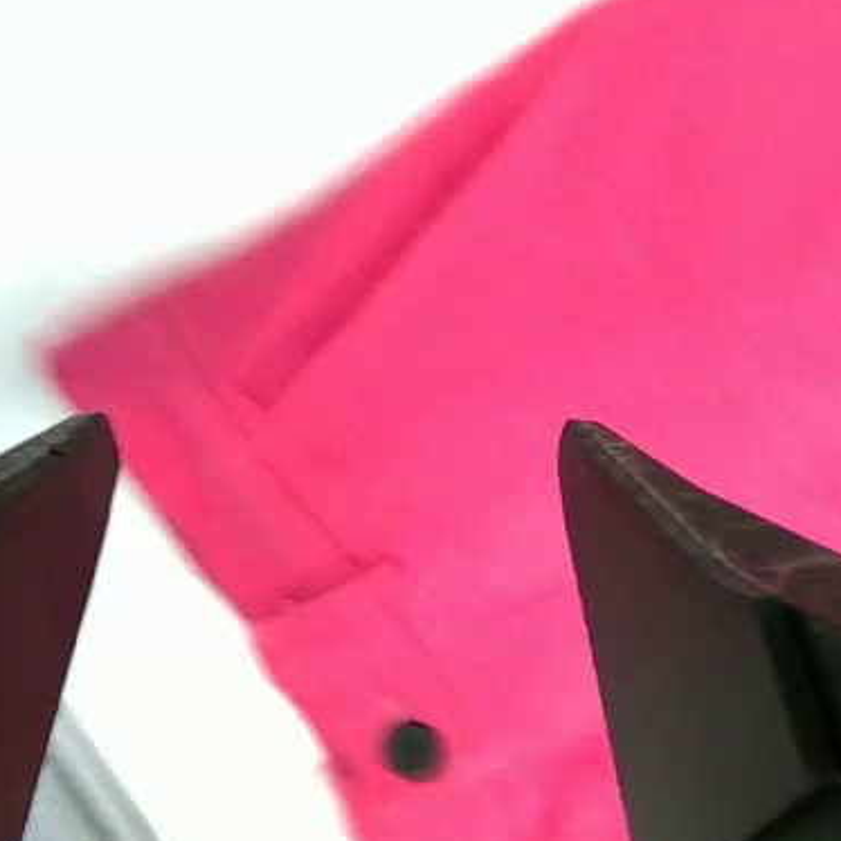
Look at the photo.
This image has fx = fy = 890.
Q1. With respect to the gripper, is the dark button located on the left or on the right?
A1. right

